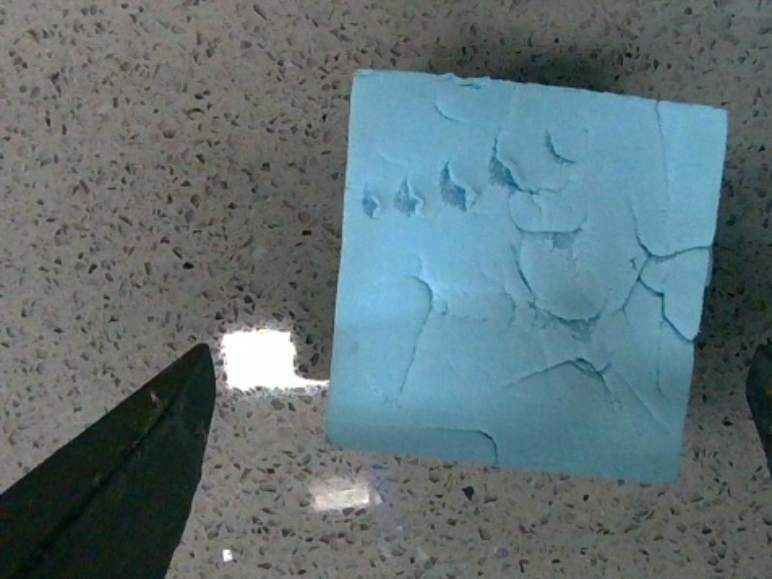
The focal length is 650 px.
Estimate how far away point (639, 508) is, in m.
0.158
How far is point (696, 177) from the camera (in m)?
0.096
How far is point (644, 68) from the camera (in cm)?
15.1
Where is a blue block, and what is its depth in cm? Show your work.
Pixel: (529, 224)
Opposite edges: (501, 463), (542, 86)
Apparent size = sqrt((542 - 501)^2 + (463 - 86)^2) = 379 px
Actual size ≈ 5.8 cm
Depth = focal length * actual size / apparent size = 650 * 5.8 / 379 = 9.9 cm
